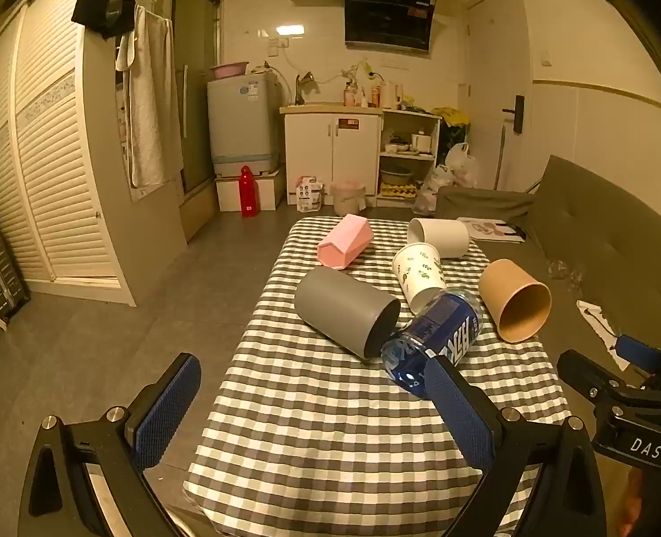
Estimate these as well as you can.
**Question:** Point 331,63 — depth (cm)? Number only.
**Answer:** 183.6

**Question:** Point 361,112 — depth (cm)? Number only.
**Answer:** 174.5

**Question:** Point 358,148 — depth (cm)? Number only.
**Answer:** 189.1

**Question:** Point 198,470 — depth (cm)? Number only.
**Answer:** 15.6

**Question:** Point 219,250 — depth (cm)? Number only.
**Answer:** 149.5

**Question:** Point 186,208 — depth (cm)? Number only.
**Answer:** 155.2

